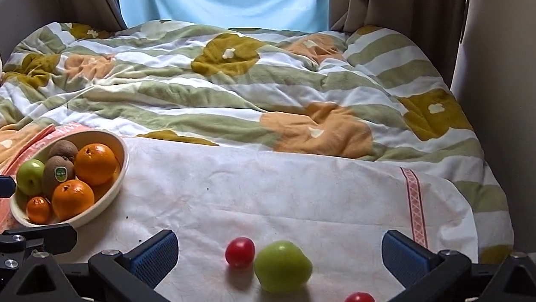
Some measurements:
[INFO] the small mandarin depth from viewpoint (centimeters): 33.4
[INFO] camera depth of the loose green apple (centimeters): 28.6
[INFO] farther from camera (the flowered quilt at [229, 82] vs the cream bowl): flowered quilt
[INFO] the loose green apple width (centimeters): 5.2
